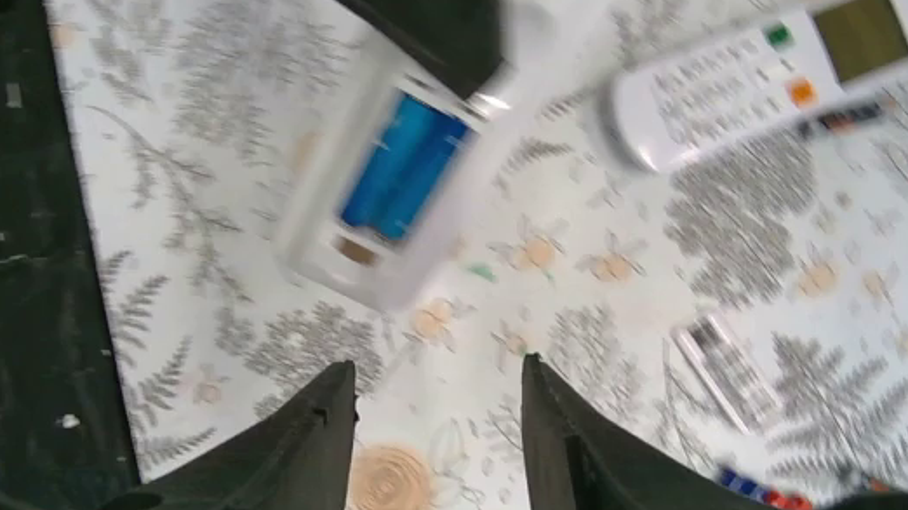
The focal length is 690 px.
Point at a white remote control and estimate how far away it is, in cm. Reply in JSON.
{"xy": [832, 51], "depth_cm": 28.8}
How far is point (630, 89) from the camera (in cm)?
28.8
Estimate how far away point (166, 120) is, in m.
0.305
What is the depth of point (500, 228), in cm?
30.9
